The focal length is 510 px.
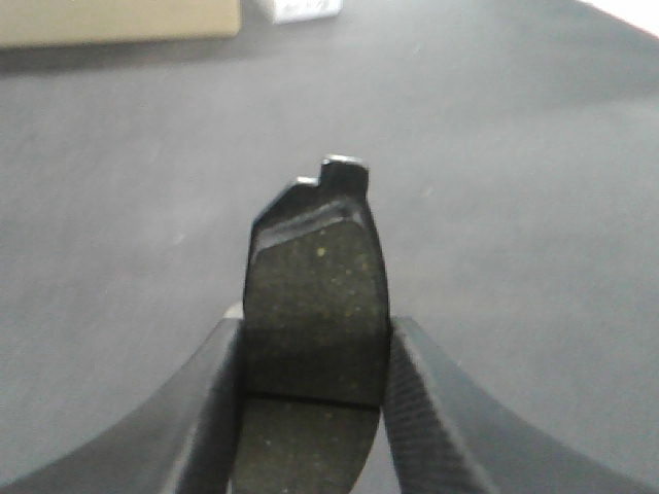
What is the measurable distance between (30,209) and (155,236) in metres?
0.148

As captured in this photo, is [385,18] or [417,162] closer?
[417,162]

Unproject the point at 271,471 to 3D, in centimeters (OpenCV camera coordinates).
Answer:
(-1.1, 6.1, 12.7)

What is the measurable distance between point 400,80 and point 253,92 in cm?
22.9

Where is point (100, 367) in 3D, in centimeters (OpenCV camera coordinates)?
(-16.7, 11.1, 39.8)

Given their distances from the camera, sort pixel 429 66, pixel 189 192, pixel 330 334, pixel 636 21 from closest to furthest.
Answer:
pixel 330 334 → pixel 189 192 → pixel 429 66 → pixel 636 21

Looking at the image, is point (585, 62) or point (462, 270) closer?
point (462, 270)

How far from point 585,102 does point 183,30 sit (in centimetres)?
67.1

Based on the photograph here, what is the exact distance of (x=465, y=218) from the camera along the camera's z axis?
0.537 meters

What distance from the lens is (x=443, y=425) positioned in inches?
3.14

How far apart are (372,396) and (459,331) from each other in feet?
1.049

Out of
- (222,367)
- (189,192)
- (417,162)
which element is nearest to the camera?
(222,367)

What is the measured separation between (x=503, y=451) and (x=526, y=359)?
1.211 feet

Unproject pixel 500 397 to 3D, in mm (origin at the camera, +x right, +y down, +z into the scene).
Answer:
(138, 129, 380)

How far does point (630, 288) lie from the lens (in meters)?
0.462

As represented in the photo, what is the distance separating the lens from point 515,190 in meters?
0.575

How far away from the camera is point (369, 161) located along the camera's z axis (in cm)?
62.1

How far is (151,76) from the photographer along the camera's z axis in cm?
80.1

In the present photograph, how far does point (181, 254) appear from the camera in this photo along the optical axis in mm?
493

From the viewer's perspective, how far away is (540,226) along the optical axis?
527mm

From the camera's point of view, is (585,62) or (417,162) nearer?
(417,162)

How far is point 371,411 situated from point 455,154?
0.547m

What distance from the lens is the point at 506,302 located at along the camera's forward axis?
0.450 m
